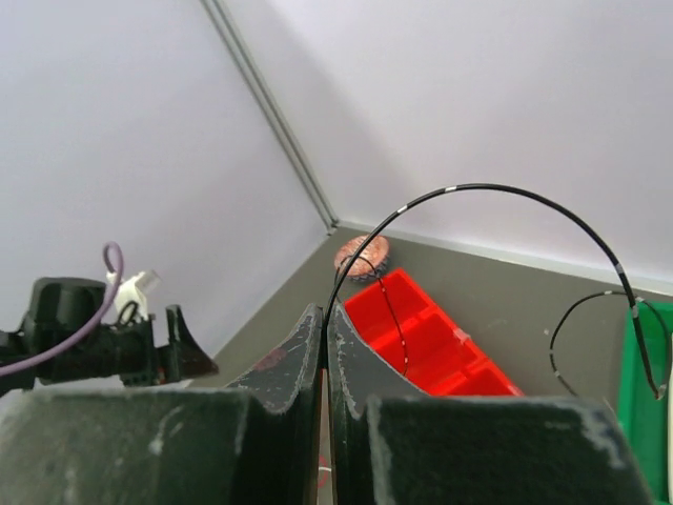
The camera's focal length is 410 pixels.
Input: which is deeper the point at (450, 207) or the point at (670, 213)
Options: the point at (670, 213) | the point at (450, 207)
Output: the point at (450, 207)
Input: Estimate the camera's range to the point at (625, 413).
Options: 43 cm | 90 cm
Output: 43 cm
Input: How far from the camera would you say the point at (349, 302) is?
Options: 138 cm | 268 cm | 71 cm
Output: 71 cm
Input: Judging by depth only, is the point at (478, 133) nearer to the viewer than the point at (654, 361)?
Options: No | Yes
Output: No
